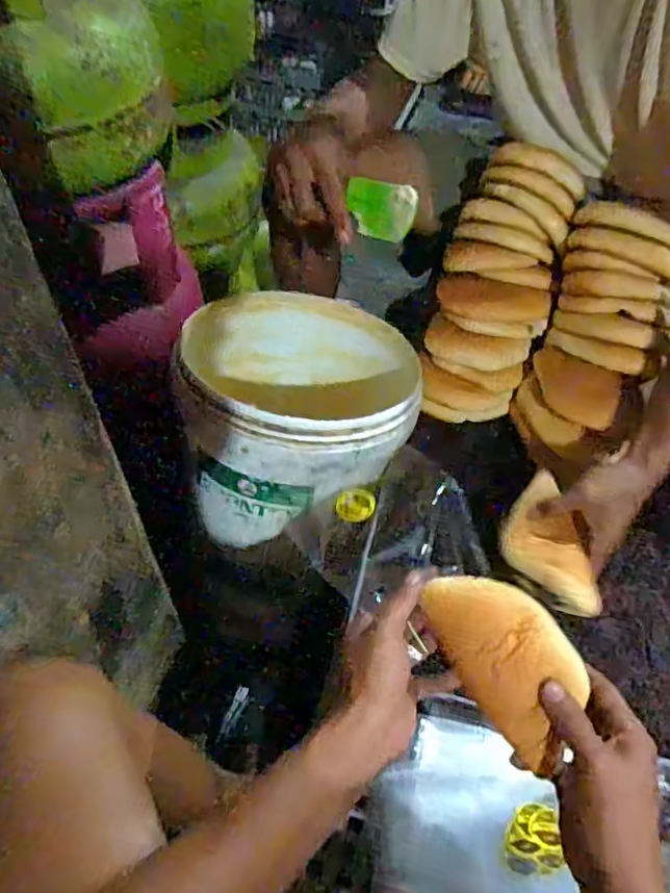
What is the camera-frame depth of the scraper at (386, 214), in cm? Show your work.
Edges: (346, 204), (418, 204)
Physical size parallel to the image plane ~ 6.8 cm
Apparent size = 418 - 346 = 72 px
Focal length ~ 610 px
Distance from the camera = focal length * physical size / apparent size = 610 * 6.8 / 72 = 57.6 cm
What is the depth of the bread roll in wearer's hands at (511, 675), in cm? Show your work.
Edges: (426, 584), (558, 758)
Physical size parallel to the image plane ~ 16.2 cm
Apparent size = sqrt((558 - 426)**2 + (758 - 584)**2) = 218 px
Distance from the camera = focal length * physical size / apparent size = 610 * 16.2 / 218 = 45.3 cm
